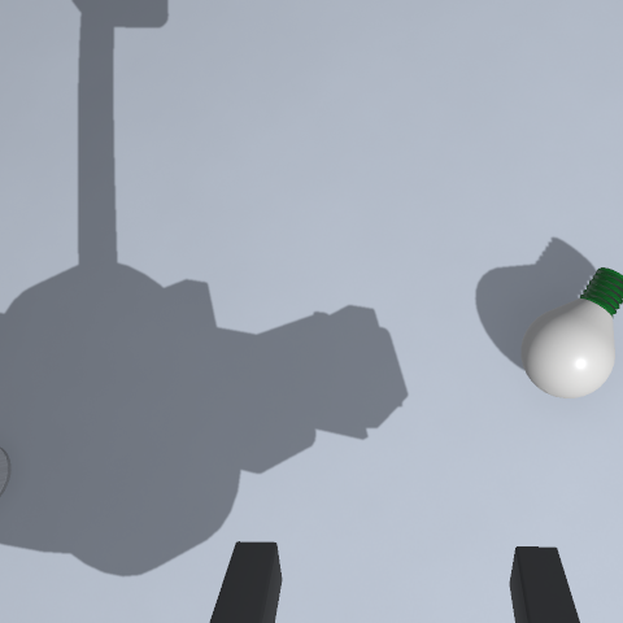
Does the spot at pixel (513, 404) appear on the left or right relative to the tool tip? right
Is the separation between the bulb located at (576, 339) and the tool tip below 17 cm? yes
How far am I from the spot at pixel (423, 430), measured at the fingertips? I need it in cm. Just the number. 8.5
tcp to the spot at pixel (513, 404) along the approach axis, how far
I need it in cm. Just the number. 7.8
